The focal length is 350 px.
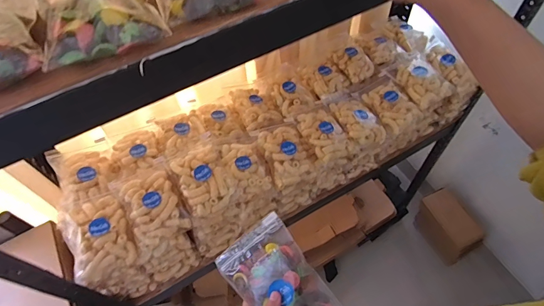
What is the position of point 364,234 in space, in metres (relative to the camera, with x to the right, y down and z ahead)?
(0.340, 0.300, 1.271)

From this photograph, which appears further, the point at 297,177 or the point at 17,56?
the point at 297,177

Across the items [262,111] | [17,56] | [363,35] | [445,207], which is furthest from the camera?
[445,207]

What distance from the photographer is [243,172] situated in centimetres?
62.4

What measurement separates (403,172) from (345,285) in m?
0.583

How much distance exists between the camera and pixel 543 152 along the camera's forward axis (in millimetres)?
317

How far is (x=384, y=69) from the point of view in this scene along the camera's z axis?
761 mm

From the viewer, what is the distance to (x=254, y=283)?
409 mm

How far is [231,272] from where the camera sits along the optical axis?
42.5cm

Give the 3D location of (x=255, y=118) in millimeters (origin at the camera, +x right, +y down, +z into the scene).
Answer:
(-33, -70, 703)

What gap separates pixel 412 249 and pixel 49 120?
1290 mm

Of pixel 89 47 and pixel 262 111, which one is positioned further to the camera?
pixel 262 111

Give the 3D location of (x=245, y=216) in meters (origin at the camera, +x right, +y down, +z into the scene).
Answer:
(-0.048, 0.115, 0.643)

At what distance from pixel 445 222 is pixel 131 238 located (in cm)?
106.7

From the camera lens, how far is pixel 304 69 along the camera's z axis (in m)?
0.779

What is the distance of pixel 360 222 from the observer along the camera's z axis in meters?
1.290

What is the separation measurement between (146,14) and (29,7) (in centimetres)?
10.3

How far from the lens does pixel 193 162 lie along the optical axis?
1.986 ft

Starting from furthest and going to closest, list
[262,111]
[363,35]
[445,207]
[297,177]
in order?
[445,207], [363,35], [262,111], [297,177]

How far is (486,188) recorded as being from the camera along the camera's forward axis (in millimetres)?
1173

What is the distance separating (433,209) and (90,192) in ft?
3.628

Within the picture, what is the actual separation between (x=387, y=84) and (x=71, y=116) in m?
0.722

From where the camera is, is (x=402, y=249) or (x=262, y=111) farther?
(x=402, y=249)
